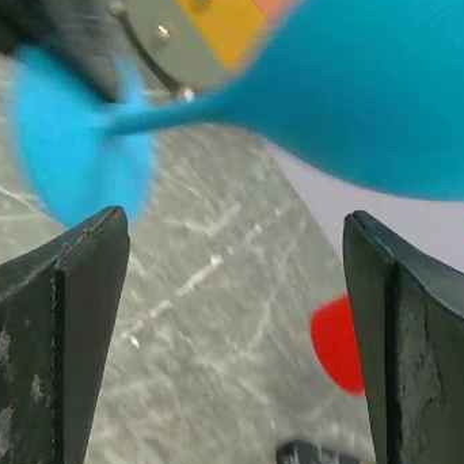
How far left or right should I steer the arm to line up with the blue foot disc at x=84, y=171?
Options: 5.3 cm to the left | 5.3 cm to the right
5.3 cm to the left
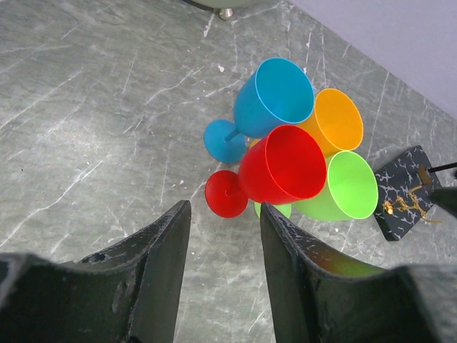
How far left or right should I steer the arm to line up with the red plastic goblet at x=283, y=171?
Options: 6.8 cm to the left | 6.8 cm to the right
6.8 cm to the right
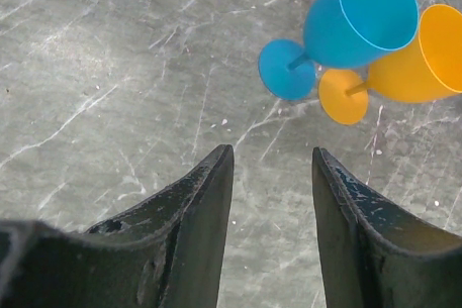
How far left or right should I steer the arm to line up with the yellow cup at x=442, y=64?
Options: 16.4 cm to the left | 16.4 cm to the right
16.4 cm to the right
